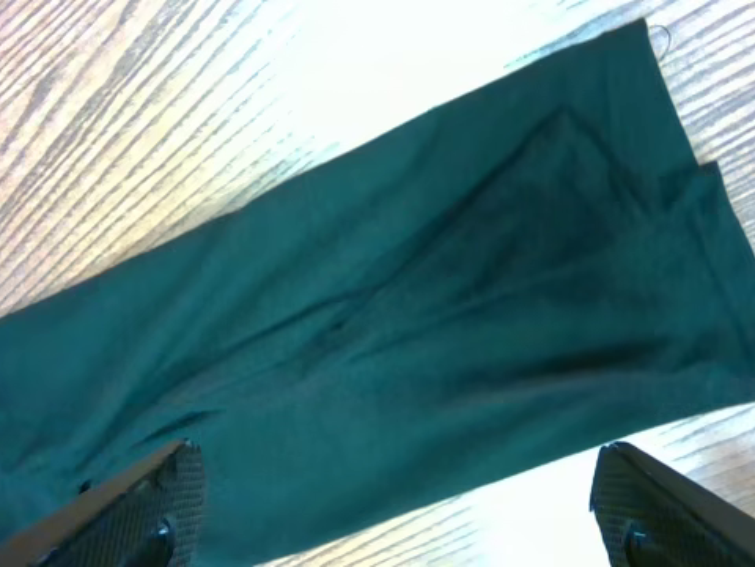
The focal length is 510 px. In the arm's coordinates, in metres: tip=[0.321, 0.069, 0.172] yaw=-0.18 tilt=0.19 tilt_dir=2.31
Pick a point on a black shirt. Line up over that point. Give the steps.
Black shirt: pixel (419, 315)
Spot straight below the gripper: (451, 242)
Gap right in the picture ≈ -0.016 m
Gap up in the picture ≈ -0.042 m
Picture right, in the arm's axes = (cos(yaw), sin(yaw)) = (cos(-0.18), sin(-0.18)) = (0.984, -0.179)
Picture up, in the arm's axes = (-sin(yaw), cos(yaw)) = (0.179, 0.984)
Move = gap right × picture right + gap up × picture up = -0.016 × (0.984, -0.179) + (-0.042) × (0.179, 0.984) = (-0.023, -0.038) m
Target = tip + move = (0.321, 0.069) + (-0.023, -0.038) = (0.298, 0.031) m
Length of the move = √((-0.023)² + (-0.038)²) = 0.044 m
Lined up before moving (within 0.02 m)? 0.044 ≥ 0.02, so no
